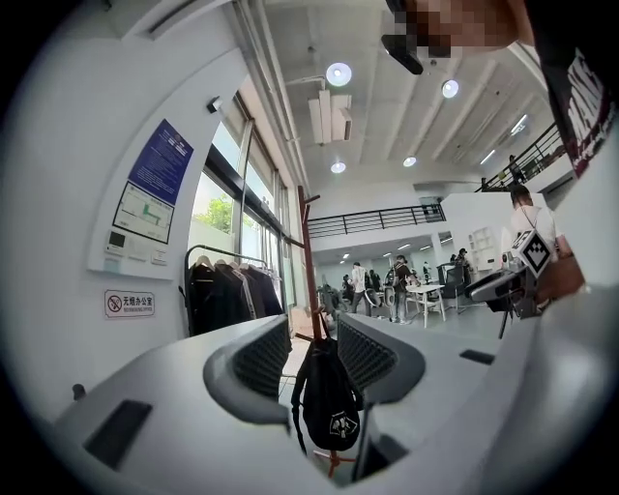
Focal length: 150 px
Operator: Less than 7.6 ft from the camera: is that where the spot at pixel (x=268, y=144) is?
Robot: No
Operator: Can you tell if the spot at pixel (x=250, y=246) is closer to the camera than the spot at pixel (x=367, y=210)?
Robot: Yes
Operator: How far off is the spot at pixel (x=303, y=316) from the spot at pixel (x=381, y=226)?
Robot: About 13.9 ft
Operator: Is the spot at pixel (x=381, y=226) nearer to the point the photo was taken from than the spot at pixel (x=277, y=192)?
Robot: No
